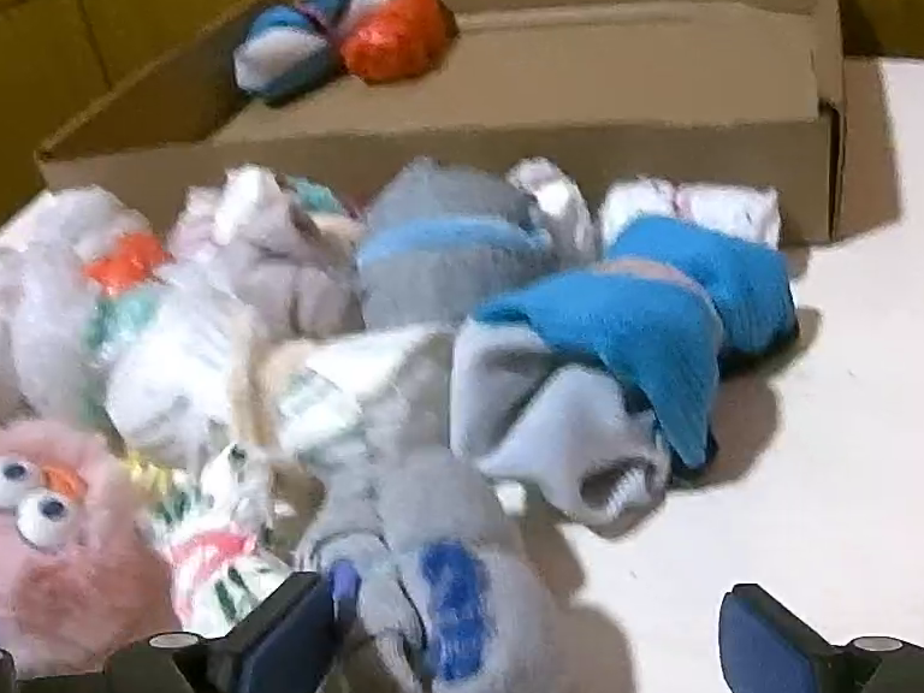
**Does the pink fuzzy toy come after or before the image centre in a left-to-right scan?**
before

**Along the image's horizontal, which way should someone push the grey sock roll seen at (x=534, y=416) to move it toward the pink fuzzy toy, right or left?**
left

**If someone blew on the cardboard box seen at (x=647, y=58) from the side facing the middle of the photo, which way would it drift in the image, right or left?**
right

